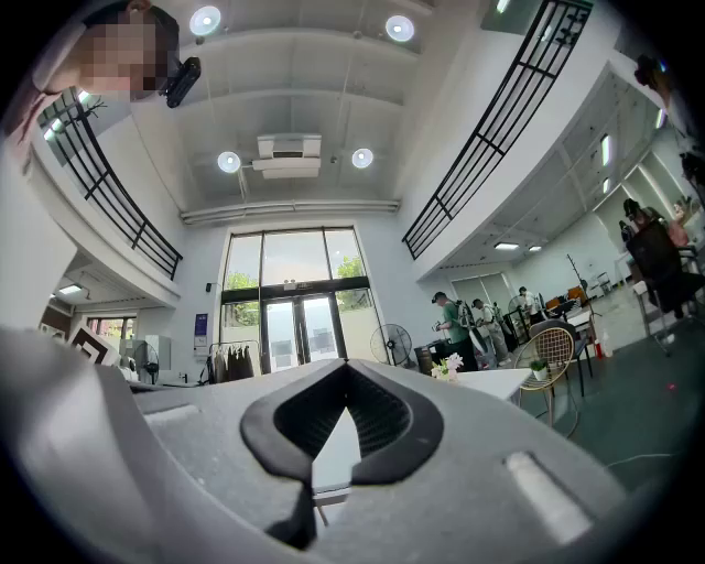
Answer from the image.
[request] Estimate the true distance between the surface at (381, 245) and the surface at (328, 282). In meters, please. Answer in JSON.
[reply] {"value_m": 1.70}
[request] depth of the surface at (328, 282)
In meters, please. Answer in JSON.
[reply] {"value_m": 3.82}
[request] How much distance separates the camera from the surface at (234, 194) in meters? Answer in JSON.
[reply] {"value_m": 3.97}
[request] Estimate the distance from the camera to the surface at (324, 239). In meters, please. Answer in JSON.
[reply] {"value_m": 4.39}
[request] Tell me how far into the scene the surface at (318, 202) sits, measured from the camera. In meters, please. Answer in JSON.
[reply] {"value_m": 4.01}
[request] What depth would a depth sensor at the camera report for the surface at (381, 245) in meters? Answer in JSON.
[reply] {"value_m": 4.28}
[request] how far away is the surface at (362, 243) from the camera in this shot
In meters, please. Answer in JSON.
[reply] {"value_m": 4.22}
